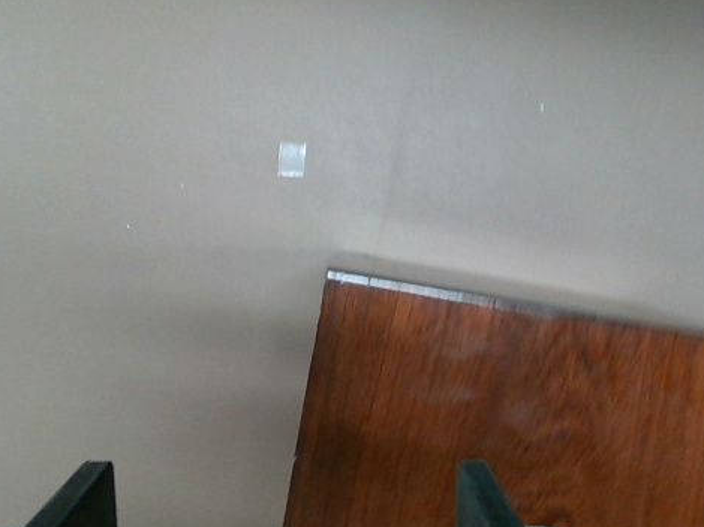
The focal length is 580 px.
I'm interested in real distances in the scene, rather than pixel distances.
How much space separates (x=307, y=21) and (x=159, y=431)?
0.408 m

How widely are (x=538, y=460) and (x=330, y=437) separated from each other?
119 millimetres

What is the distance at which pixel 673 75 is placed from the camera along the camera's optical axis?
526 mm

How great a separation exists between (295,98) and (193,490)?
1.258ft

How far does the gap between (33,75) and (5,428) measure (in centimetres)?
34.1

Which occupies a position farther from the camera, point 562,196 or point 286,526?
point 562,196

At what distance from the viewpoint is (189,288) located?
1.766ft

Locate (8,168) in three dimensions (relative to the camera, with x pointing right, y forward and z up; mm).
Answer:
(-326, 531, 90)

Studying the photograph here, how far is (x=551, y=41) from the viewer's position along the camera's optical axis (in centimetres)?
52.3

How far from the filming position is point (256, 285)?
1.765 feet

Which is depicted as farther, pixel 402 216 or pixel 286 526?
pixel 402 216

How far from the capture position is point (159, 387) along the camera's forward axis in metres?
0.544

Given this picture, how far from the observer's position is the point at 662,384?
329 mm

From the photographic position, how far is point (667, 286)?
21.17 inches

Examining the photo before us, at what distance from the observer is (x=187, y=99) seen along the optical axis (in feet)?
1.728

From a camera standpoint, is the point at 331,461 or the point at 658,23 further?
the point at 658,23

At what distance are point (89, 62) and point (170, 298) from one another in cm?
23.3

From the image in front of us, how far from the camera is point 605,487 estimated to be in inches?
13.14

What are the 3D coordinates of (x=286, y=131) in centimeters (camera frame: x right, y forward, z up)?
(-6.0, 52.9, 12.1)

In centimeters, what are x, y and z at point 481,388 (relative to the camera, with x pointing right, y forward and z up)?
(7.3, 33.1, -7.0)

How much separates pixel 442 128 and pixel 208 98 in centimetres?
21.5
